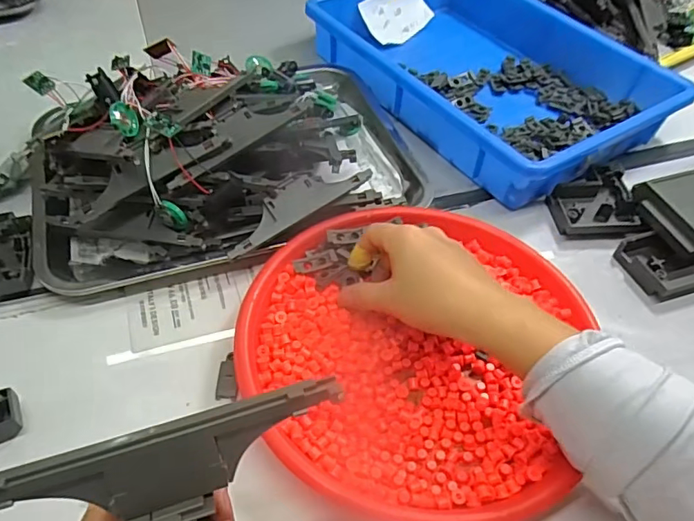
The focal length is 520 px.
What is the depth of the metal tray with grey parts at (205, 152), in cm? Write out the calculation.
Edges: (32, 267), (426, 175)
Real size ~ 36.7 cm
Apparent size = sqrt((426 - 32)**2 + (267 - 175)**2) = 405 px
Depth = focal length * real size / apparent size = 520 * 36.7 / 405 = 47.1 cm
